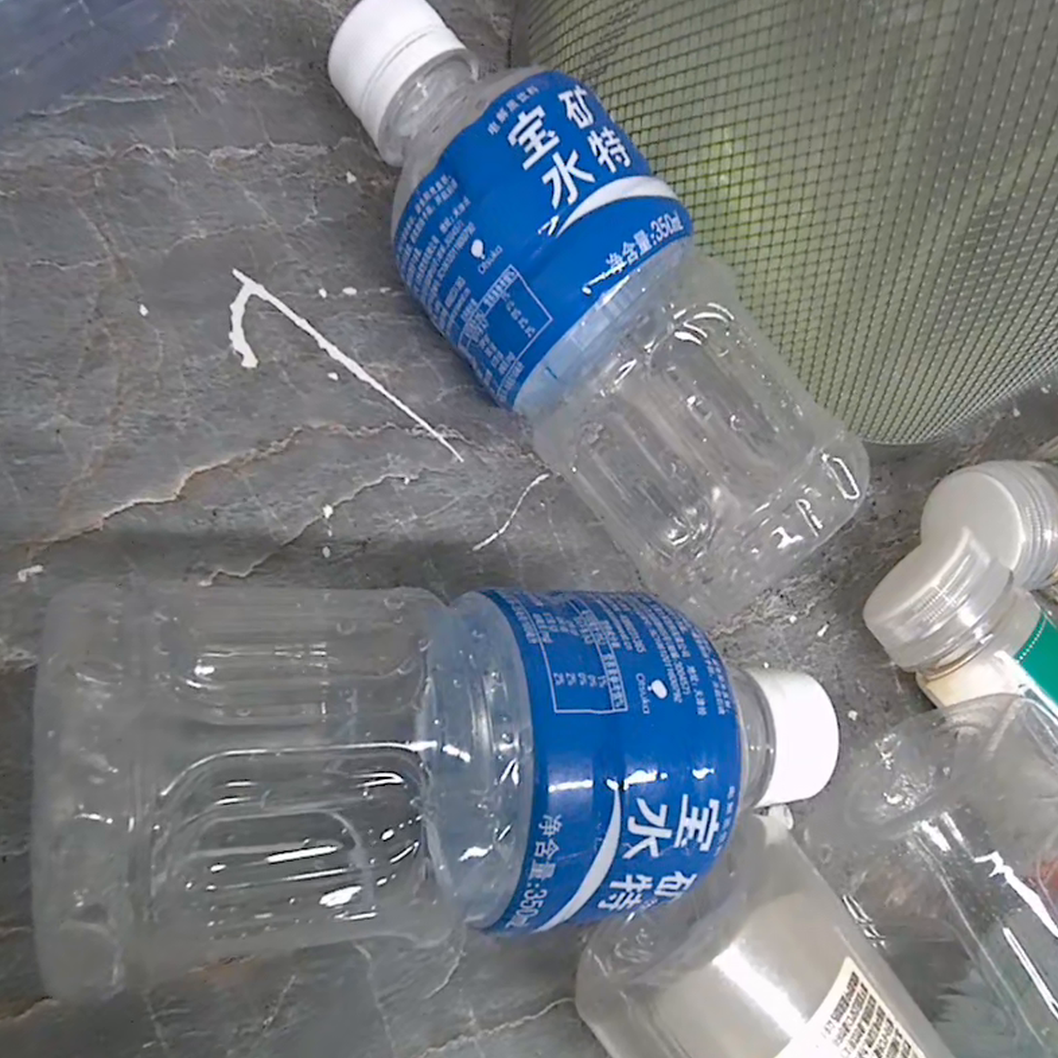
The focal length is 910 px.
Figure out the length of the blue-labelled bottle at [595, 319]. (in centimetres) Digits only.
16.1
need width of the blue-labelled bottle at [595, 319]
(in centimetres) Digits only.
6.1
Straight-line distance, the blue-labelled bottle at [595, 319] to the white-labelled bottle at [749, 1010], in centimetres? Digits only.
14.0
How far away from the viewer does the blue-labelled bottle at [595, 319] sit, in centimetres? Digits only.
20.4
